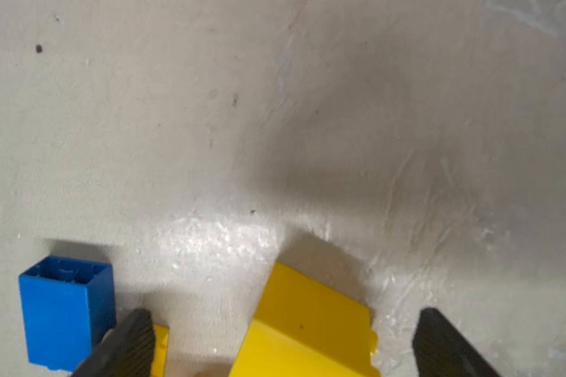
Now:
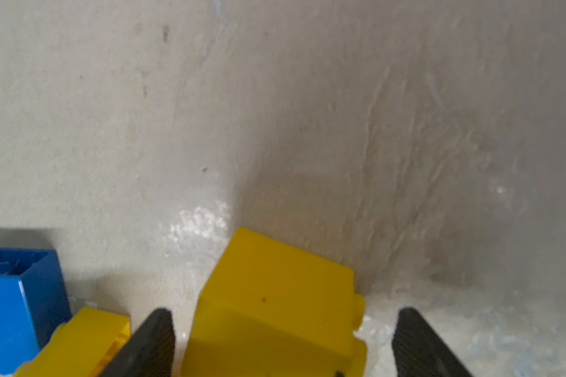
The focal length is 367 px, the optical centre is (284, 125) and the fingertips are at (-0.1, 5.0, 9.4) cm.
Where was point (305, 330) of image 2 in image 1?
[335, 355]
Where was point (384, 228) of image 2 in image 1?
[397, 276]
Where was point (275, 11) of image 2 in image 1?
[326, 95]
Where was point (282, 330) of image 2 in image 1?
[317, 353]
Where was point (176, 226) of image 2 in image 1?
[221, 255]
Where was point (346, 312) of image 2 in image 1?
[366, 342]
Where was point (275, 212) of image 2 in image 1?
[307, 253]
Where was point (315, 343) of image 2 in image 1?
[341, 366]
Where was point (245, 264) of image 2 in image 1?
[284, 296]
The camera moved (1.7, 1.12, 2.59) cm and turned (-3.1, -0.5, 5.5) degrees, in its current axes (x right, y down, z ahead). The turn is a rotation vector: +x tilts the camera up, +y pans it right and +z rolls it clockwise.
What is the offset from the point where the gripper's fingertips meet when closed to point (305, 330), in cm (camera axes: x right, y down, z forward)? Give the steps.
Match in image 1: (335, 355)
Lens distortion: small
With the camera's turn undone = (335, 355) rotated by (3.1, 0.5, -5.5) degrees = (357, 323)
Shift in x = 357 - 305 = 52 px
Pixels from centre = 357 - 284 = 73 px
Depth = (focal length × move right - pixels from centre × move ahead) / shift = (367 × 1.7 - 73 × 2.59) / 52 = (623.9 - 189.07) / 52 = 434.83 / 52 = 8.4 cm
Right of the camera ≈ 0.5 cm
Down from the camera ≈ 4.4 cm
Offset = (right, down, depth) - fingertips = (0.5, 4.4, 8.4) - (-0.1, 5.0, 9.4) = (0.6, -0.6, -1.0) cm
Would closing now pinch that exact spot? maybe
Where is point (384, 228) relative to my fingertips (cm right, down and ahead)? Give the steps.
Match in image 1: (397, 276)
Lens distortion: small
With the camera's turn undone = (397, 276) rotated by (3.1, 0.5, -5.5) degrees = (411, 242)
Shift in x = 411 - 384 = 27 px
Pixels from centre = 411 - 284 = 127 px
Depth = (focal length × move right - pixels from centre × move ahead) / shift = (367 × 1.7 - 127 × 2.59) / 27 = (623.9 - 328.93) / 27 = 294.97 / 27 = 10.9 cm
Right of the camera ≈ 3.0 cm
Down from the camera ≈ 2.9 cm
Offset = (right, down, depth) - fingertips = (3.0, 2.9, 10.9) - (-0.1, 5.0, 9.4) = (3.1, -2.1, 1.5) cm
Would closing now pinch that exact spot? no
